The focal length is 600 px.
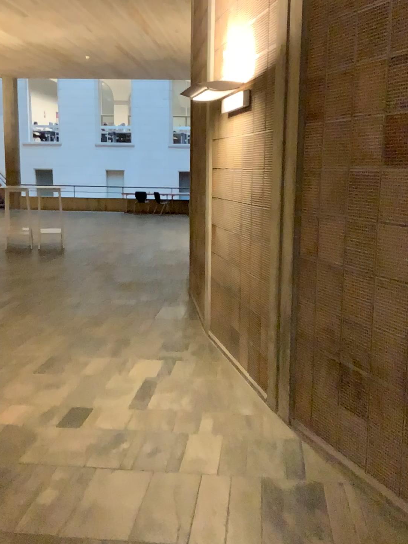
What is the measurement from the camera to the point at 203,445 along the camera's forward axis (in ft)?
11.2

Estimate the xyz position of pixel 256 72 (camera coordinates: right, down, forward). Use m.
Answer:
(0.35, -1.32, 3.94)

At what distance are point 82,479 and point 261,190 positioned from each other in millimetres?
2134

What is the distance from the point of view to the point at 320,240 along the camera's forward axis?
10.8ft

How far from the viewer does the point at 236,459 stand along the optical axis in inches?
129

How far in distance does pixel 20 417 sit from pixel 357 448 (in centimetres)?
203

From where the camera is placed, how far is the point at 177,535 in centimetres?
260

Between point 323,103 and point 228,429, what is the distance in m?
1.97

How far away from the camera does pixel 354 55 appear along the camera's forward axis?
2903 mm

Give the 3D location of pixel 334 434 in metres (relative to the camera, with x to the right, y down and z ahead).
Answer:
(0.71, 0.87, 3.24)

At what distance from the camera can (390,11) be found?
8.65 ft

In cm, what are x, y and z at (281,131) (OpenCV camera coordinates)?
(48, -87, 368)

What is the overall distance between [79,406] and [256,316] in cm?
133

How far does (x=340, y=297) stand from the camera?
313cm

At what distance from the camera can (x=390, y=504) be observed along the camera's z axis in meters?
2.78

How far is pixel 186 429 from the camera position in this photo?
3636 mm

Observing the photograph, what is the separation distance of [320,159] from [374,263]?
0.72m
